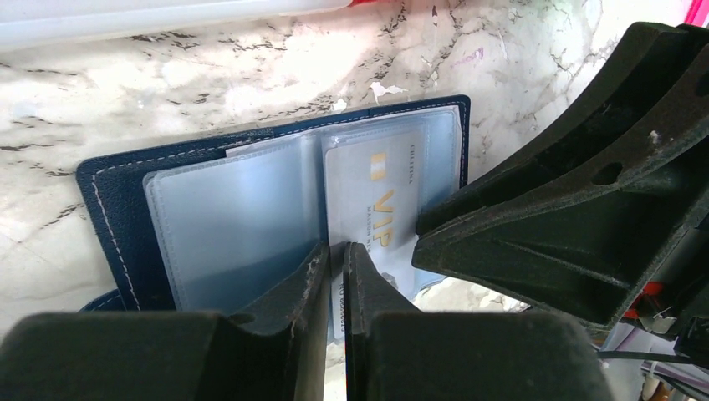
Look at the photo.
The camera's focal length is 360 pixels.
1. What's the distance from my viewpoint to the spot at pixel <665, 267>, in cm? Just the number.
12.6
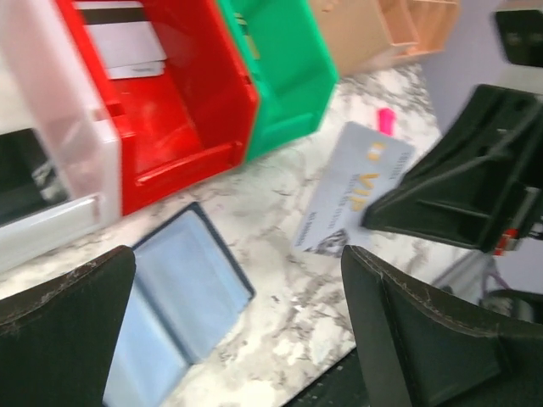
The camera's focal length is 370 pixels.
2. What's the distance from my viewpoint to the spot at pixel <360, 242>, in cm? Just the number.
24.5
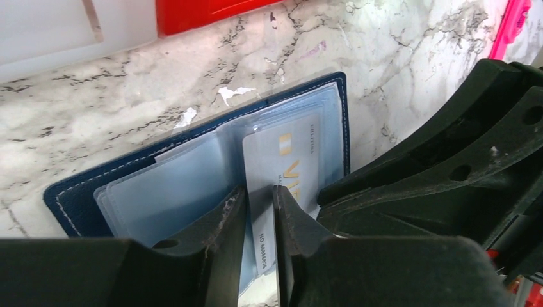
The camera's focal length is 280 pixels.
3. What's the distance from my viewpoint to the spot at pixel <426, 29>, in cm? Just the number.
22.9
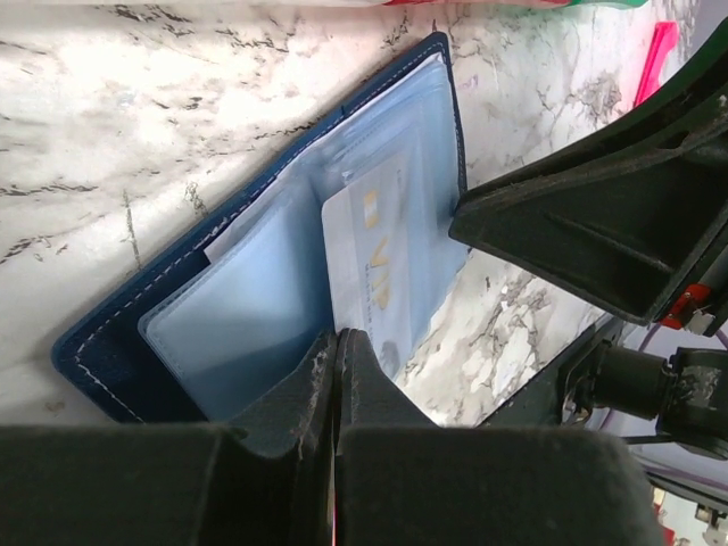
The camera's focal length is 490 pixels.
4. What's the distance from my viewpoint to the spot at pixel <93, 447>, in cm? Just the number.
3.2
